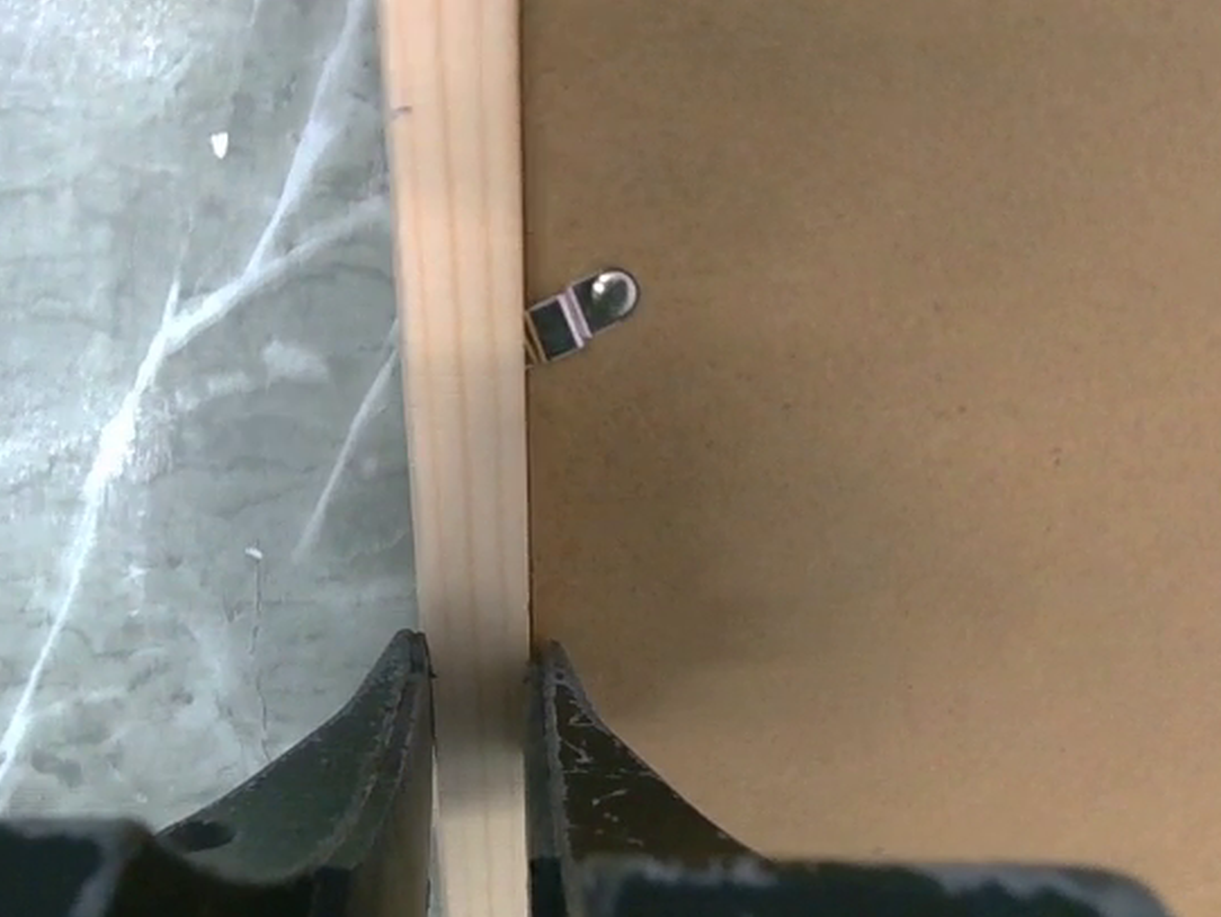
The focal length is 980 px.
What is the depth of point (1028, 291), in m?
0.147
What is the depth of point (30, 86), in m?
0.117
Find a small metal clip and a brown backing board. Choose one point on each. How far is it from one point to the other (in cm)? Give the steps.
Small metal clip: at (591, 307), depth ≈ 14.6 cm
Brown backing board: at (1008, 453), depth ≈ 15.8 cm
Offset in the image plane ≈ 7.2 cm
Depth offset = 15.8 - 14.6 = 1.2 cm
Distance = sqrt(offset in the image plane^2 + depth offset^2) = sqrt(7.2^2 + 1.2^2) = 7.3 cm
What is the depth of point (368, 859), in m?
0.071
